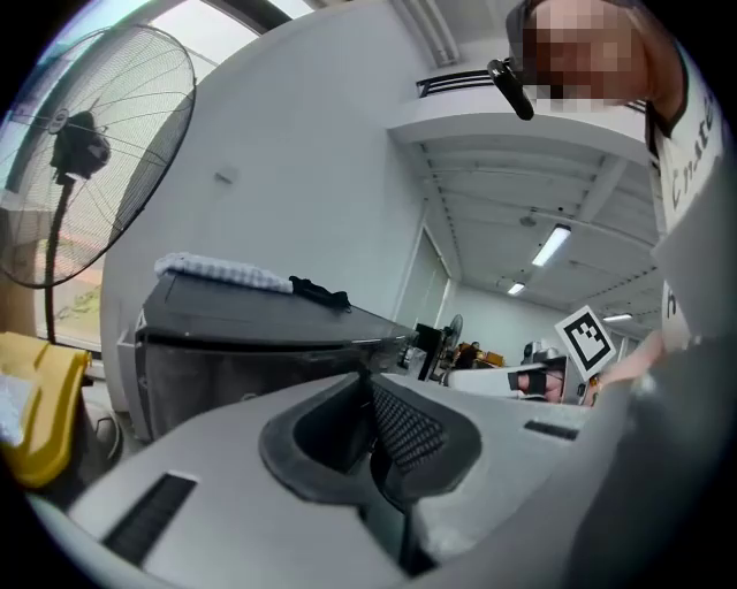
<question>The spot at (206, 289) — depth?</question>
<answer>0.199m</answer>
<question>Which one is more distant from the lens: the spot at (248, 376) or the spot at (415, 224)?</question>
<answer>The spot at (415, 224)</answer>
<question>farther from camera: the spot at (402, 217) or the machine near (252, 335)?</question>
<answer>The spot at (402, 217)</answer>
